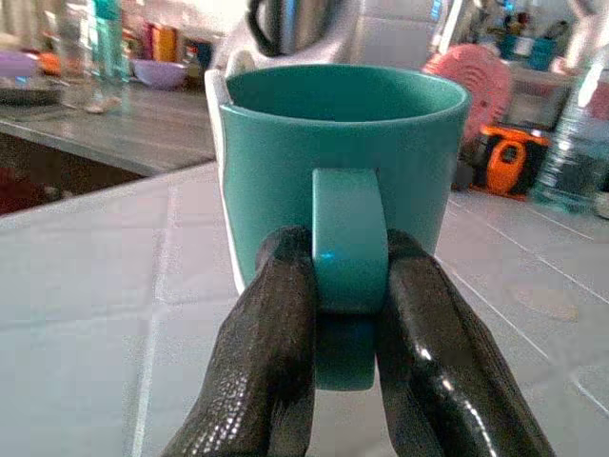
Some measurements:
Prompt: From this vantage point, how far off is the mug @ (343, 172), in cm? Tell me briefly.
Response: The mug @ (343, 172) appears at a camera distance of 9.2 centimeters.

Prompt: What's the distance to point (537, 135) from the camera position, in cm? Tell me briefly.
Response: The z-distance from the camera to point (537, 135) is 49.4 centimeters.

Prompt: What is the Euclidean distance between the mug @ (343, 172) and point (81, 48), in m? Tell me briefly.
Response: The segment joining the mug @ (343, 172) and point (81, 48) has a length of 1.131 meters.

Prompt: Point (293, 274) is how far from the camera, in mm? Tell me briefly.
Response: The camera sees point (293, 274) at a depth of 70 millimeters.

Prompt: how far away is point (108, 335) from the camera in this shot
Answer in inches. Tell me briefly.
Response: The distance between the lens and point (108, 335) is 7.4 inches.

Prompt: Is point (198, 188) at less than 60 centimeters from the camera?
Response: yes

